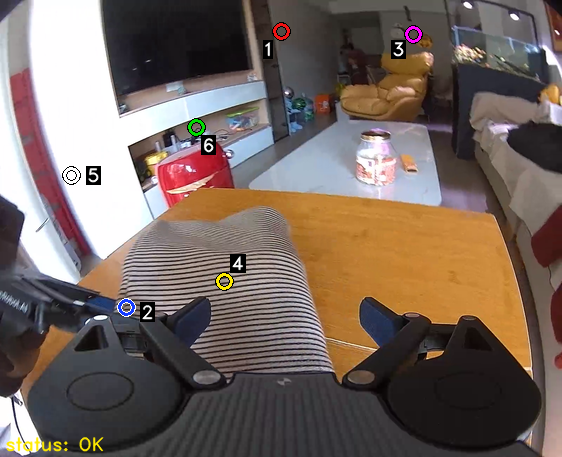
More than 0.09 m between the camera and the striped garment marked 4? yes
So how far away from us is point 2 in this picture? roughly 0.15 m
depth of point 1 roughly 2.89 m
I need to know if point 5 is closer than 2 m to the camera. yes
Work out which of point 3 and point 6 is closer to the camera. point 6
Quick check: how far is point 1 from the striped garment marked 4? roughly 4.05 m
